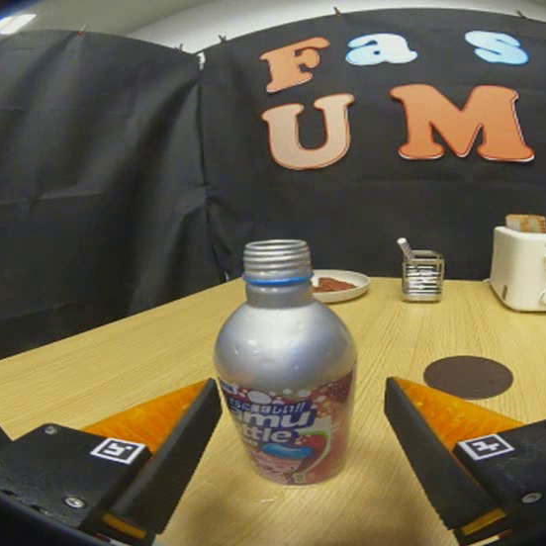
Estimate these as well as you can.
Printing this photo line by line beginning at the top, would the bottle seen at (285, 353) start printing later than the toaster?
yes
To slide the dark round coaster seen at (465, 376) toward the centre of the photo, which side of it should I push, left or right?
right
Using clock directions with 12 straight ahead, is the toaster nearer 3 o'clock or 9 o'clock for someone behind the camera facing the same way?
3 o'clock
If the box drawn around the toaster is expanded until it covers the bottle seen at (285, 353) too, which vertical edge of the box stays where it was, the left or right one?
right
Is `depth(the bottle seen at (285, 353)) - depth(the toaster)` negative or positive?
negative
If the bottle seen at (285, 353) and the toaster swapped places, would the bottle seen at (285, 353) end up farther from the camera than it is now?
yes
